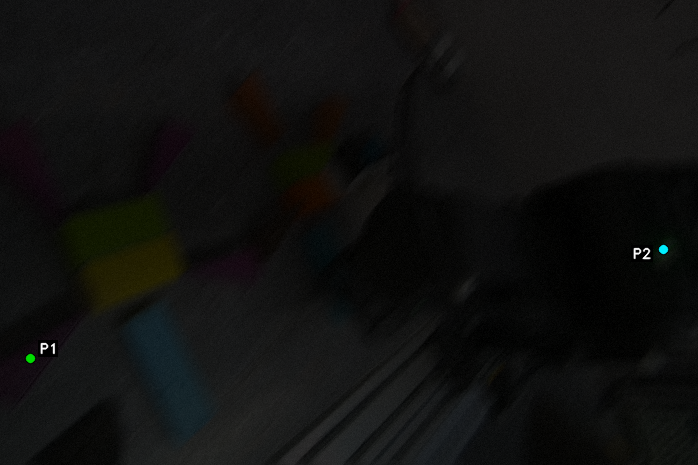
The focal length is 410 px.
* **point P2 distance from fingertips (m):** 0.18
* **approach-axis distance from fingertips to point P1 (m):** 0.10
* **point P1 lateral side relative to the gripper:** left
